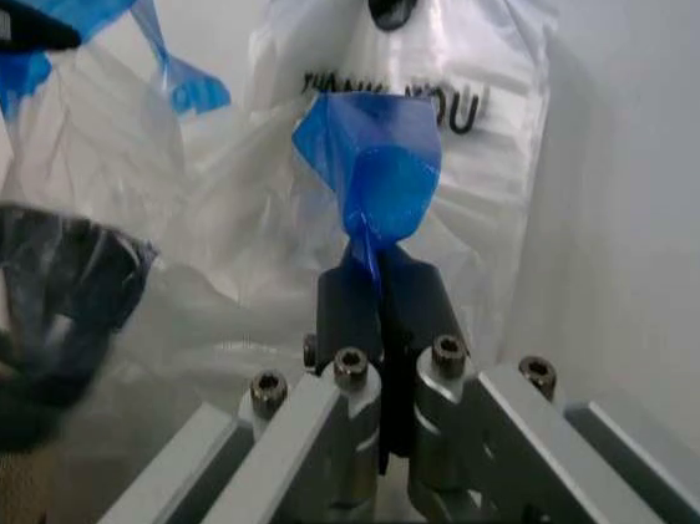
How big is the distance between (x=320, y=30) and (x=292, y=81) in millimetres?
52

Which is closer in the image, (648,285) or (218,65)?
(648,285)

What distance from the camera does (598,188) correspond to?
398 millimetres

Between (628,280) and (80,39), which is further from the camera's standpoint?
(628,280)

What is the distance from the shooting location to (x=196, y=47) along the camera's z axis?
0.54 metres

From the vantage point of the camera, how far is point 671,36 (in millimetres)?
375

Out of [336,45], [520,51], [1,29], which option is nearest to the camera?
[1,29]

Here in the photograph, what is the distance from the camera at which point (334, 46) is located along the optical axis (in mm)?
445

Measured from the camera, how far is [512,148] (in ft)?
1.20

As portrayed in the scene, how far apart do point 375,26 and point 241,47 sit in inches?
7.26

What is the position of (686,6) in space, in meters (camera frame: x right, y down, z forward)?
(0.300, -0.171, 0.371)

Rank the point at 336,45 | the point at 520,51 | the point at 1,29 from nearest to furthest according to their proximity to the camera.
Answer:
1. the point at 1,29
2. the point at 520,51
3. the point at 336,45

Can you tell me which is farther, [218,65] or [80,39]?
[218,65]

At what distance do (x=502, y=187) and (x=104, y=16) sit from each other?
322 millimetres

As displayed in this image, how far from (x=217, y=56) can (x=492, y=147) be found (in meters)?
0.37

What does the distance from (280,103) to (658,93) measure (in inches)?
14.15

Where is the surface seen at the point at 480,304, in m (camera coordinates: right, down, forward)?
(0.118, 0.029, 0.374)

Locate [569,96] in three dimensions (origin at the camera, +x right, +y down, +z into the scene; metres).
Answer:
(0.215, -0.122, 0.402)

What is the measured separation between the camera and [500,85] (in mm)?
373

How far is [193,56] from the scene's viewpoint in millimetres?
538

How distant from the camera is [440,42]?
1.321ft

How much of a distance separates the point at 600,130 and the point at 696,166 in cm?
7.9

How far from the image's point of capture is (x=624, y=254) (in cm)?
39.4
